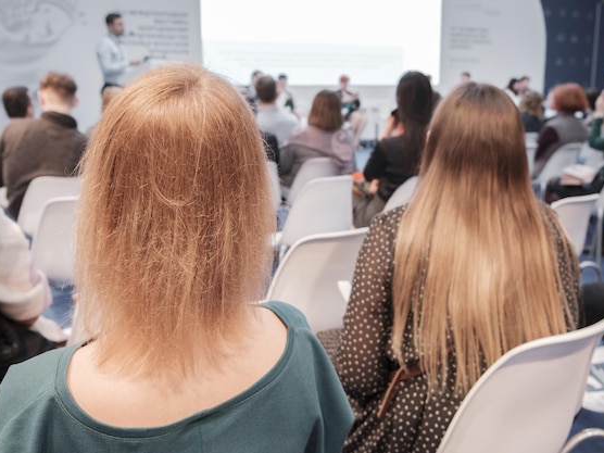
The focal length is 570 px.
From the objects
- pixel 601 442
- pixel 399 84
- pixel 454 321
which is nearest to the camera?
pixel 454 321

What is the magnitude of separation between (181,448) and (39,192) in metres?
2.81

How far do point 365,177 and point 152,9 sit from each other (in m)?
6.06

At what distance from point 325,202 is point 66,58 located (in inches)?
233

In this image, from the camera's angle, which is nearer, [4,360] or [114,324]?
[114,324]

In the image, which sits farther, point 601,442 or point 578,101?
point 578,101

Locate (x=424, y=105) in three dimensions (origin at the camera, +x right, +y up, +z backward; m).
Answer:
(0.68, 0.67, -3.19)

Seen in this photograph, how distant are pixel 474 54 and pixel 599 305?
9.95 m

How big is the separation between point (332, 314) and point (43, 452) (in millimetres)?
1399

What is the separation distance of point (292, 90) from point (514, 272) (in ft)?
28.5

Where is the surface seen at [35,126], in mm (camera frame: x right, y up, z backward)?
(-1538, 576, -3272)

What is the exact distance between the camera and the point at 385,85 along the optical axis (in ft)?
33.6

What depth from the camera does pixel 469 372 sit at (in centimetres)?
125

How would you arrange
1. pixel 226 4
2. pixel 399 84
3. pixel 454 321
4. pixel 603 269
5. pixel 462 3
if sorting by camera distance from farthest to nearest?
pixel 462 3, pixel 226 4, pixel 603 269, pixel 399 84, pixel 454 321

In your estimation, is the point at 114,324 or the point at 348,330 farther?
the point at 348,330

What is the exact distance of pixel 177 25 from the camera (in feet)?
27.0

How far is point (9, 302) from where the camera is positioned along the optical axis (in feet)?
4.90

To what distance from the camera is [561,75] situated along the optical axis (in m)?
12.6

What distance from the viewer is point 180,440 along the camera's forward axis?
2.33 feet

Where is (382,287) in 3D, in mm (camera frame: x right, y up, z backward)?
(188, -141, -1320)

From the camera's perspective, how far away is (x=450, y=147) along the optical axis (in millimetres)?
1357

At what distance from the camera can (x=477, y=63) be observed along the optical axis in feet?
36.5

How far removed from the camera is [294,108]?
31.1ft
